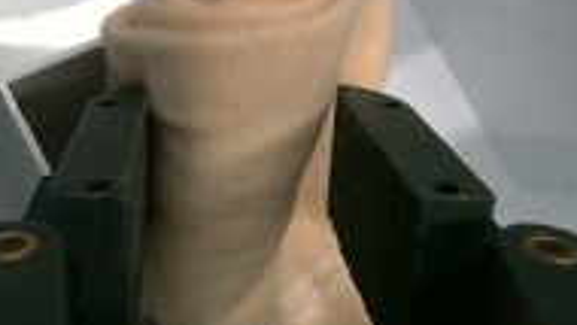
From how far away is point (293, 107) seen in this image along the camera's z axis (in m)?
0.092

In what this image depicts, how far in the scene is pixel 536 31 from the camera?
0.555 ft

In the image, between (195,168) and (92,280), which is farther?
(195,168)

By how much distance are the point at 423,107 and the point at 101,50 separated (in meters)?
0.115

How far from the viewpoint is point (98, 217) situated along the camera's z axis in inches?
2.59

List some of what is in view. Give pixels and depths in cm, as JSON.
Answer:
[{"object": "rolled beige sock", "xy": [250, 116], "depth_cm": 8.8}]

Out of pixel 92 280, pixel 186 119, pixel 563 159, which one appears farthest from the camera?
pixel 563 159

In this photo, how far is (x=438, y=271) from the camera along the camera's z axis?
0.242 feet

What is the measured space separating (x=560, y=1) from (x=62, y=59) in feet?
0.387

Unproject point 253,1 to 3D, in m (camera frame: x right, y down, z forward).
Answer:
(-0.005, -0.021, 0.085)

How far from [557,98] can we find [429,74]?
3.5 cm

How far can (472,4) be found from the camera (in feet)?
0.592

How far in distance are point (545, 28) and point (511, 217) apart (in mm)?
50

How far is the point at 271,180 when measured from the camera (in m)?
0.094

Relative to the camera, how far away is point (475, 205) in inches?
2.81

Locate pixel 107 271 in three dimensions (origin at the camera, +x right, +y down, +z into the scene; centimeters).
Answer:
(-1.9, 1.1, 6.7)

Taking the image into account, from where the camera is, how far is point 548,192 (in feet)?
0.619

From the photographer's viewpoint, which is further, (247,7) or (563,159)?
(563,159)
